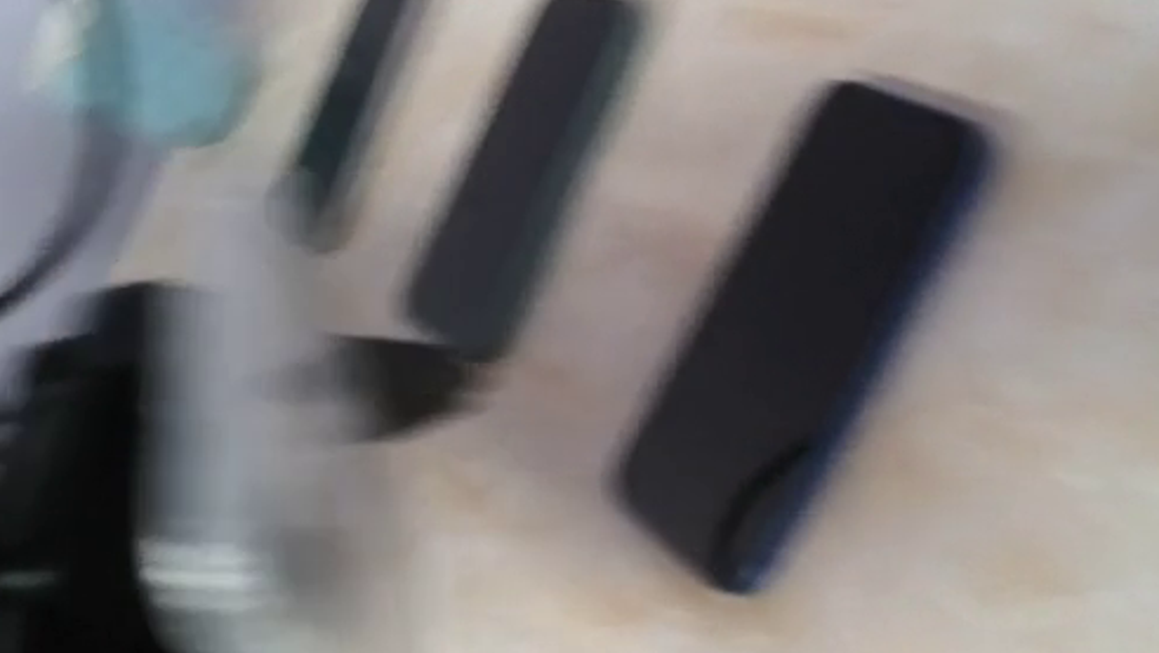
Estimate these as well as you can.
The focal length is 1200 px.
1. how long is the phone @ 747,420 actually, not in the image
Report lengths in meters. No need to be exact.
0.15 m
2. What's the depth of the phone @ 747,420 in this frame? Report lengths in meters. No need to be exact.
0.34 m
